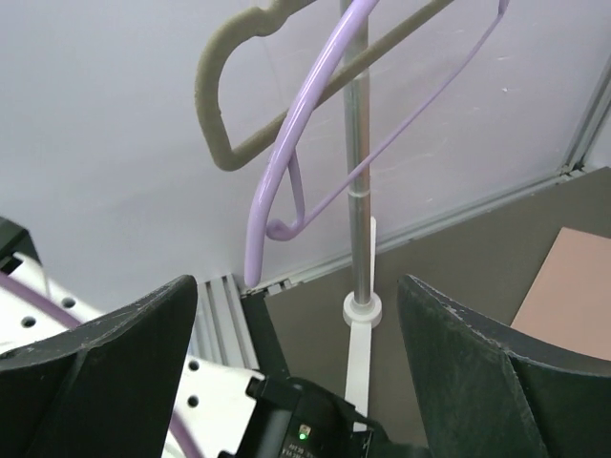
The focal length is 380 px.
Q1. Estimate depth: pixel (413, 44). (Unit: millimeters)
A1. Pixel (413, 44) sits about 485 mm away.

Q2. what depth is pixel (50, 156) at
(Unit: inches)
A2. Somewhere near 16.6 in.

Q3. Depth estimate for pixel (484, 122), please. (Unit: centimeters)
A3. The camera is 62.1 cm from pixel (484, 122).

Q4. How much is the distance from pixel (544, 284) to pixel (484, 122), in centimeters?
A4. Close to 27.7 cm.

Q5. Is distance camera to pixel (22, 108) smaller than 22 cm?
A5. no

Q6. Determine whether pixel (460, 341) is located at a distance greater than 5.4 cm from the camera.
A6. yes

